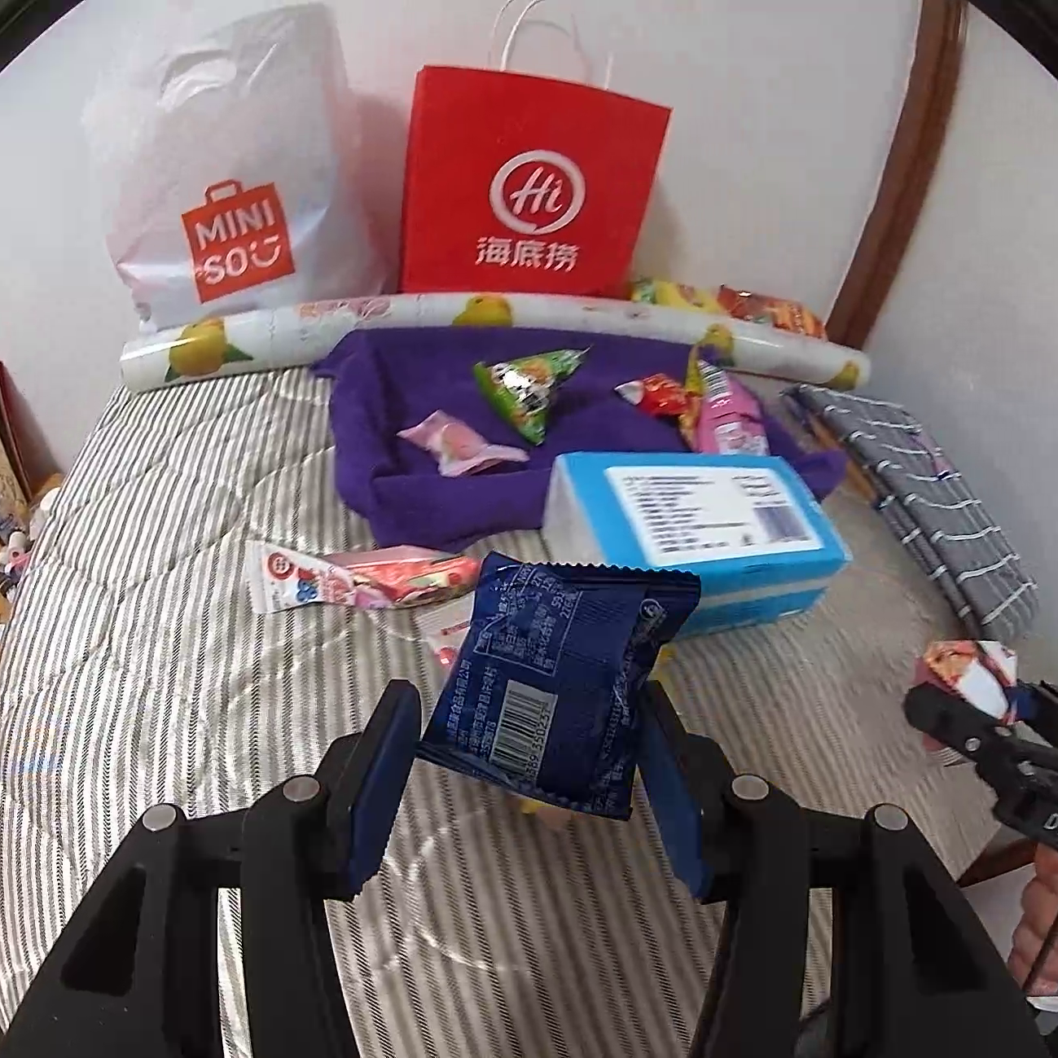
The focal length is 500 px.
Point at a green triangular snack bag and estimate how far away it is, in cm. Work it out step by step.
Position in the image: (533, 389)
Opposite edges: (529, 355), (543, 441)
Apparent size = √((543 − 529)² + (441 − 355)²) = 87 px
Actual size ≈ 6.1 cm
Distance from the camera = focal length × actual size ÷ apparent size = 500 × 6.1 ÷ 87 = 35.1 cm
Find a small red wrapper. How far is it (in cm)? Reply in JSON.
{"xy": [655, 393], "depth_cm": 38.7}
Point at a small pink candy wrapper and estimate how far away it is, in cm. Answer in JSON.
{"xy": [459, 442], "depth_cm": 28.1}
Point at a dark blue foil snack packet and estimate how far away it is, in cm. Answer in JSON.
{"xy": [561, 680], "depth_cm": 10.7}
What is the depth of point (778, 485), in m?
0.264
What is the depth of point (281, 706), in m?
0.200
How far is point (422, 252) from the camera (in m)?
0.382
